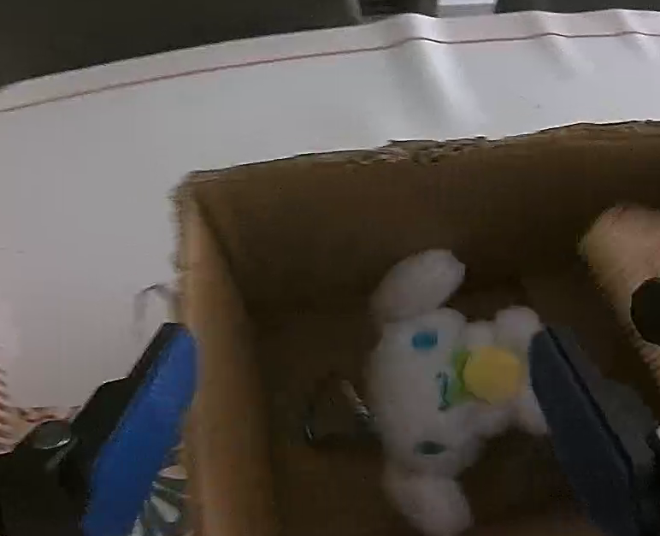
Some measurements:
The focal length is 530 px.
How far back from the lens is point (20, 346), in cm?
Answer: 31.5
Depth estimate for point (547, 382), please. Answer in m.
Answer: 0.104
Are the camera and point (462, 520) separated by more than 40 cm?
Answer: no
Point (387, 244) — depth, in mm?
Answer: 236
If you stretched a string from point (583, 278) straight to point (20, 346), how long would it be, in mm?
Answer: 372
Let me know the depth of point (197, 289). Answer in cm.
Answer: 17.3
